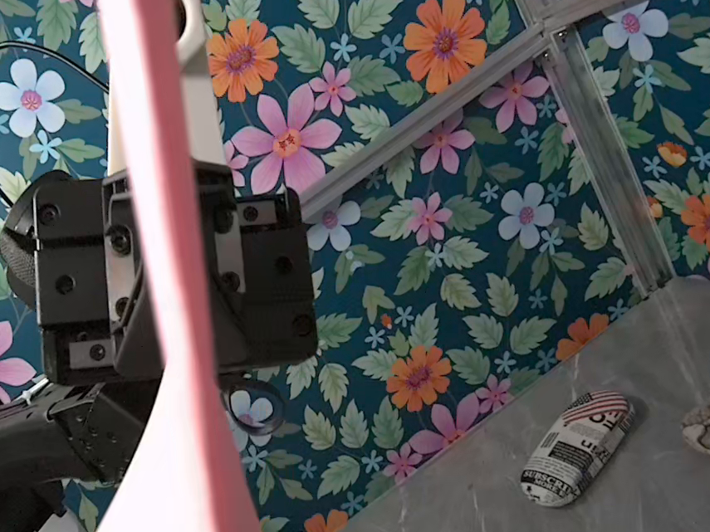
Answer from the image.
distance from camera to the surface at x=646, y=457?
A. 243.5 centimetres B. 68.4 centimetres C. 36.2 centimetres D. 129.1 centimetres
B
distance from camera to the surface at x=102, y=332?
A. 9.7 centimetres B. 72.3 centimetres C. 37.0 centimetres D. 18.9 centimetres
D
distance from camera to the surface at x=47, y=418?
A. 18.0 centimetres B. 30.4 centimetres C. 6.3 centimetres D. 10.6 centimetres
B
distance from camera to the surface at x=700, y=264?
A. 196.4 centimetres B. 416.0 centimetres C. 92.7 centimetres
C
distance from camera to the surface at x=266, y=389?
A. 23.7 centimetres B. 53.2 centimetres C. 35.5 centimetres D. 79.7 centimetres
D
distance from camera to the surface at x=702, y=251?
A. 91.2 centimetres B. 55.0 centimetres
A
